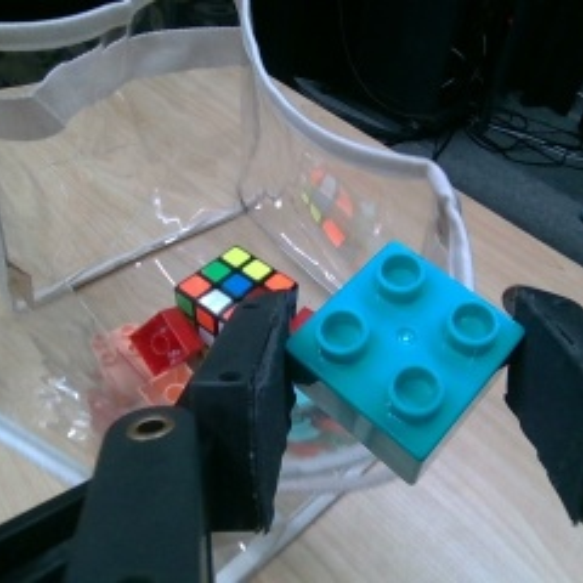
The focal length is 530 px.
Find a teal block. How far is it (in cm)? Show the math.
Location: (399, 351)
Opposite edges: (342, 423), (451, 280)
Apparent size = √((451 − 342)² + (423 − 280)²) = 180 px
Physical size ≈ 3.2 cm
Distance = focal length × physical size / apparent size = 530 × 3.2 / 180 = 9.4 cm
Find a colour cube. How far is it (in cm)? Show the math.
Location: (236, 275)
Opposite edges: (189, 318), (268, 264)
Apparent size = √((268 − 189)² + (318 − 264)²) = 96 px
Physical size ≈ 6.0 cm
Distance = focal length × physical size / apparent size = 530 × 6.0 / 96 = 33.1 cm
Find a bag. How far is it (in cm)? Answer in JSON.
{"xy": [47, 151], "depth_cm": 28.5}
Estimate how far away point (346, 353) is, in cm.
8.7
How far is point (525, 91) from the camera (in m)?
2.172
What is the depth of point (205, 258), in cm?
42.5
